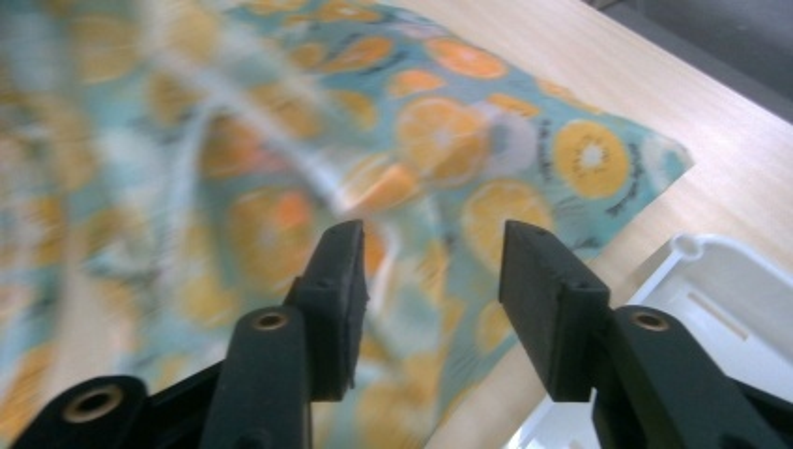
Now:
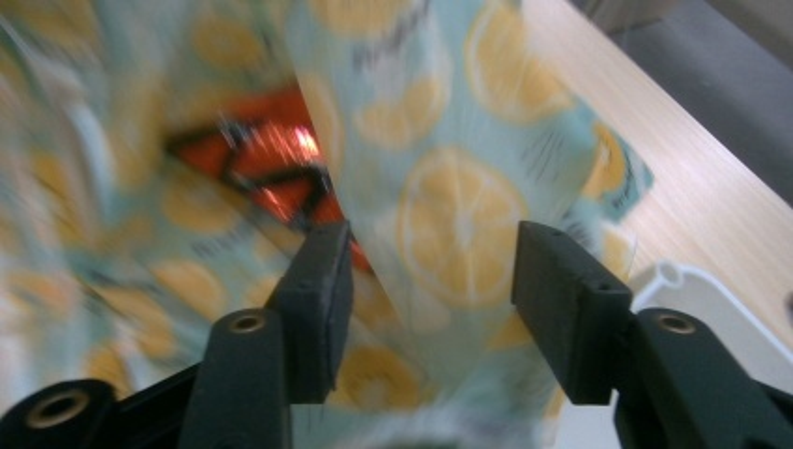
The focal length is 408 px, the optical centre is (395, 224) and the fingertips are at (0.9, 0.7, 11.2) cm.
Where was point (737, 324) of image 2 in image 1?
[775, 289]
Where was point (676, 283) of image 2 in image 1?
[695, 255]
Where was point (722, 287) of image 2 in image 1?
[750, 251]
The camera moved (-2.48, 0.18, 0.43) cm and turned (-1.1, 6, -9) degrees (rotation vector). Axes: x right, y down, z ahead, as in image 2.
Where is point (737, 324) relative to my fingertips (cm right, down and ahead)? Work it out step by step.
In image 1: (775, 289)
Lens distortion: small
Without the rotation = (775, 289) rotated by (1.1, -6, 9) degrees = (688, 326)
Disparity in x = 688 - 737 = -49 px
Pixels from centre = 688 - 395 = 293 px
Depth = (focal length * move right - pixels from centre * move ahead) / disparity = (408 * (-2.48) - 293 * 0.43) / (-49) = (-1011.84 - 125.99) / (-49) = -1137.83 / (-49) = 23.2 cm
Right of the camera ≈ 19.7 cm
Down from the camera ≈ 5.8 cm
Offset = (right, down, depth) - fingertips = (19.7, 5.8, 23.2) - (0.9, 0.7, 11.2) = (18.8, 5.1, 12.0) cm
Would the fingertips close on that exact spot? no
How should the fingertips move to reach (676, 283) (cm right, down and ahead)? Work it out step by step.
In image 1: (695, 255)
Lens distortion: small
Without the rotation = (695, 255) rotated by (1.1, -6, 9) degrees = (626, 286)
Disparity in x = 626 - 676 = -50 px
Pixels from centre = 626 - 395 = 231 px
Depth = (focal length * move right - pixels from centre * move ahead) / disparity = (408 * (-2.48) - 231 * 0.43) / (-50) = (-1011.84 - 99.33) / (-50) = -1111.17 / (-50) = 22.2 cm
Right of the camera = (x - centre x) * depth / focal length = (676 - 395) * 22.2 / 408 = 15.3 cm
Down from the camera = (y - centre y) * depth / focal length = (283 - 224) * 22.2 / 408 = 3.2 cm
Offset = (right, down, depth) - fingertips = (15.3, 3.2, 22.2) - (0.9, 0.7, 11.2) = (14.4, 2.5, 11.0) cm
Would the fingertips close on that exact spot? no
